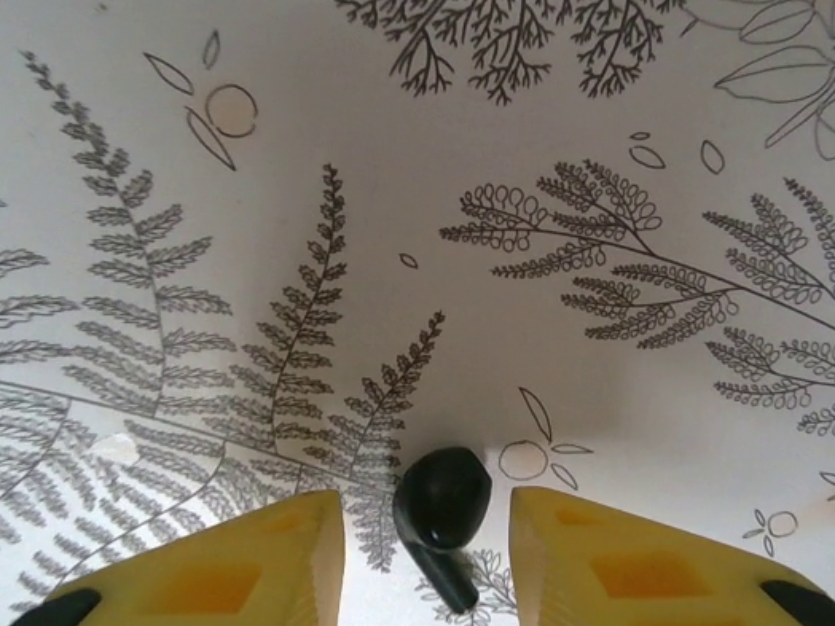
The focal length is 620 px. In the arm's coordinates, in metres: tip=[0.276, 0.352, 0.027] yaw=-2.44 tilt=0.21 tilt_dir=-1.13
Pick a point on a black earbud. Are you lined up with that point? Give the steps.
Black earbud: pixel (442, 496)
Spot straight below the gripper: (426, 496)
Offset right in the picture ~ 0.003 m
Offset up in the picture ~ 0.000 m
Picture right, in the arm's axes = (cos(yaw), sin(yaw)) = (cos(-2.44), sin(-2.44)) = (-0.764, -0.645)
Picture up, in the arm's axes = (-sin(yaw), cos(yaw)) = (0.645, -0.764)
Move = offset right * picture right + offset up * picture up = 0.003 * (-0.764, -0.645) + 0.000 * (0.645, -0.764) = (-0.002, -0.002) m
New position = tip + move = (0.276, 0.352) + (-0.002, -0.002) = (0.274, 0.350) m
Length of the move = sqrt((-0.002)**2 + (-0.002)**2) = 0.003 m
Lined up (within 0.02 m)? 0.003 < 0.02, so yes
